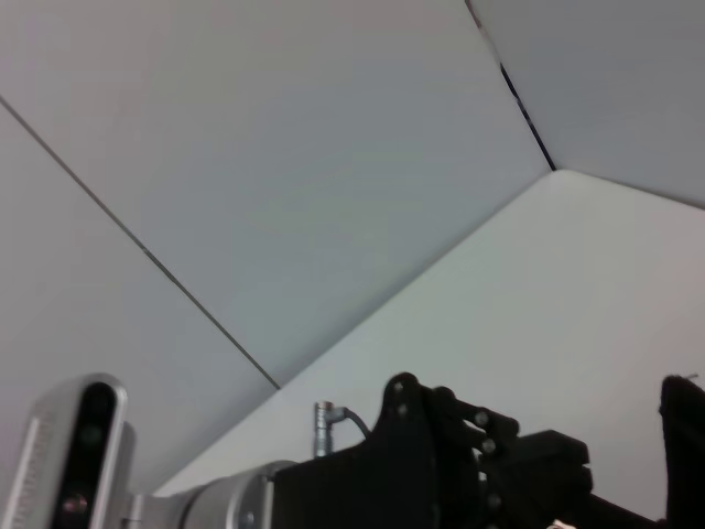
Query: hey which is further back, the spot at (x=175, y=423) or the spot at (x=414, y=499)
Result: the spot at (x=175, y=423)
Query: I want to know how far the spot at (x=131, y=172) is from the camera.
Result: 24.2 inches
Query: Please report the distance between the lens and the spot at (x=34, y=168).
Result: 23.0 inches
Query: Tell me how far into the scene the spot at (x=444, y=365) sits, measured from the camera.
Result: 24.2 inches
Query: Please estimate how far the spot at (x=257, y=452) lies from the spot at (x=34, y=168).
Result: 13.3 inches
